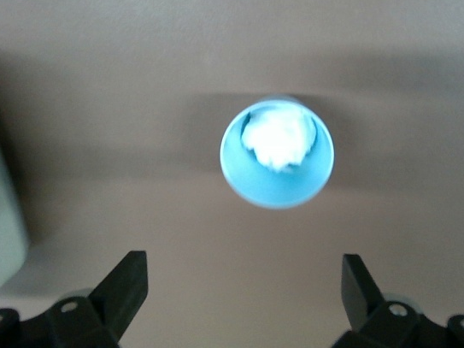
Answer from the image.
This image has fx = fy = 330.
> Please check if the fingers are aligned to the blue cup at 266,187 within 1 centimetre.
Nope
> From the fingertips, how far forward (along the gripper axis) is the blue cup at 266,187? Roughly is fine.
Approx. 0.10 metres
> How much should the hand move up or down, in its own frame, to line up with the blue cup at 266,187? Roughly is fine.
Up: 0.02 metres
